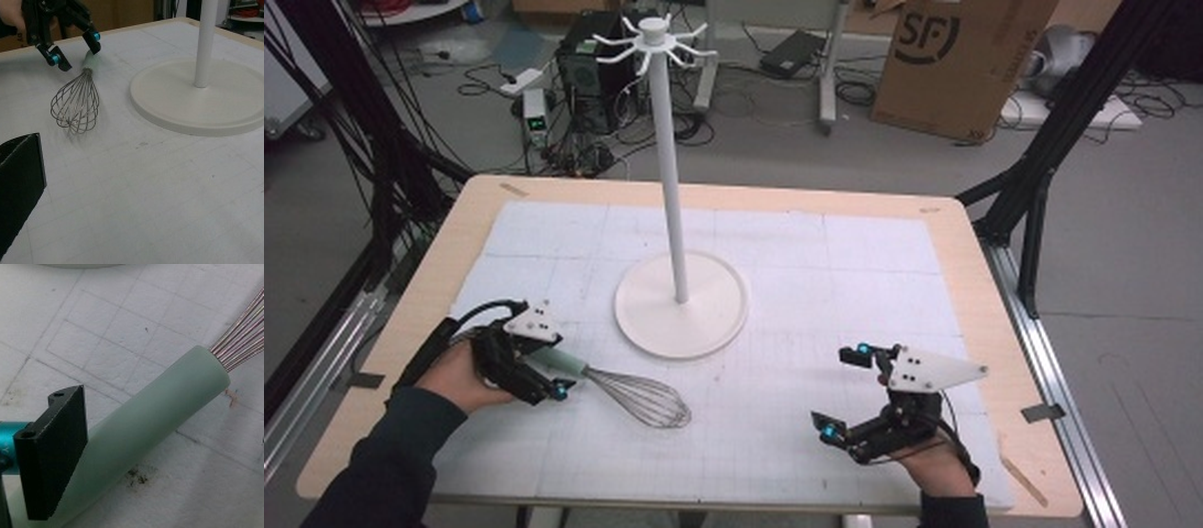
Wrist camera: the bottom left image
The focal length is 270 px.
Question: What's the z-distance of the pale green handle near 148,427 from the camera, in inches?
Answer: Roughly 3.8 in.

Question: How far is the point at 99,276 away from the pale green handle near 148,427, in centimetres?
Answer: Roughly 9.6 cm.

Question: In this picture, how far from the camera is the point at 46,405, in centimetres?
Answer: Roughly 13.6 cm.

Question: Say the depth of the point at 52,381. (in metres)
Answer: Roughly 0.139 m.

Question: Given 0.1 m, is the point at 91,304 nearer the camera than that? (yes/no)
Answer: No.

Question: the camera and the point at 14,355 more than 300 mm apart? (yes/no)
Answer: No.

